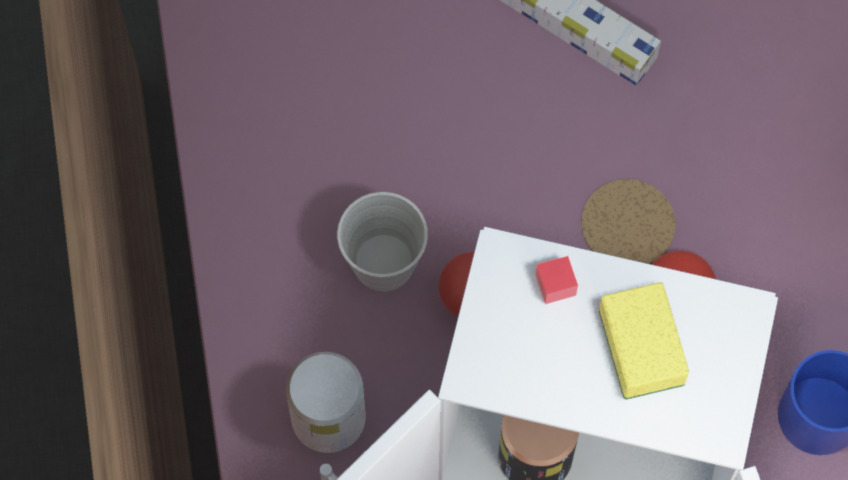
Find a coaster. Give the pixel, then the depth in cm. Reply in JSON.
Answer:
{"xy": [628, 221], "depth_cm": 244.5}

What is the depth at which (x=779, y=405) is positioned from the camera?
7.782 ft

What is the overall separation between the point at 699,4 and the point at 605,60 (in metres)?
0.127

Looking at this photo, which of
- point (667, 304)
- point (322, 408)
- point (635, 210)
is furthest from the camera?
point (635, 210)

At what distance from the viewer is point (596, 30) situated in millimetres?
2474

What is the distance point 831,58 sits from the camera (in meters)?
2.511

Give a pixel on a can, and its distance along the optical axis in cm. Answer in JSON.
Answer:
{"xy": [535, 450], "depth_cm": 224.7}

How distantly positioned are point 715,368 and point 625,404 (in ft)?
0.282

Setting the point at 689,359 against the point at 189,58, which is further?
the point at 189,58

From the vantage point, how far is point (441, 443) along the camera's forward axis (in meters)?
2.207

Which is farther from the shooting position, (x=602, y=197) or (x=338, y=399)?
(x=602, y=197)

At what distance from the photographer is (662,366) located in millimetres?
2035

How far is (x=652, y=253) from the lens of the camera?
7.981 ft

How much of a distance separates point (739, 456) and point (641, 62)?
55.7 cm

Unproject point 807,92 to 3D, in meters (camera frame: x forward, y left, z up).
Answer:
(2.498, -0.403, 0.155)

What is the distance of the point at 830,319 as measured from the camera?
2.413m

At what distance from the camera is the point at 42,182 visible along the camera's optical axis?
10.924 feet

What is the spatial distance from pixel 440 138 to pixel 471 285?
0.407 meters

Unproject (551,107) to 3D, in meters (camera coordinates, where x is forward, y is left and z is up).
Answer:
(2.492, -0.134, 0.139)
